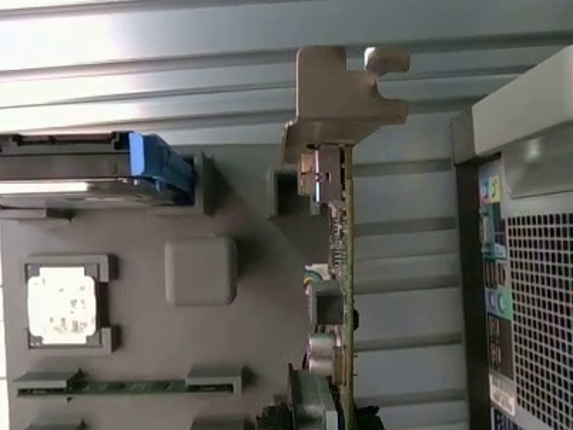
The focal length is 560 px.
| the spot at pixel column 66, row 118 distance from viewpoint | 15.0 in. |
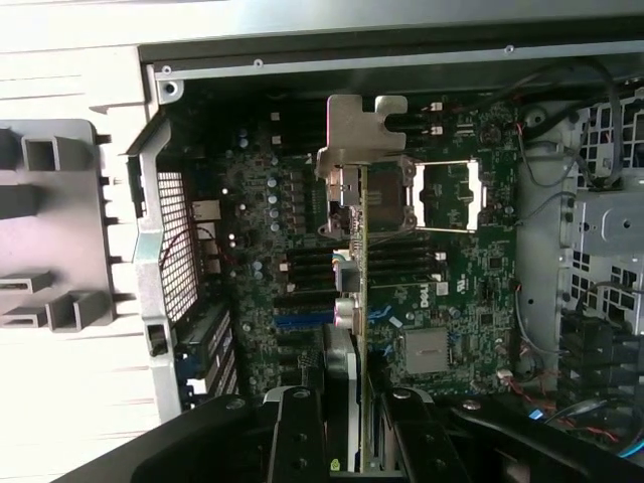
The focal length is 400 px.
| the spot at pixel column 278, row 379 distance from viewpoint | 16.1 in. |
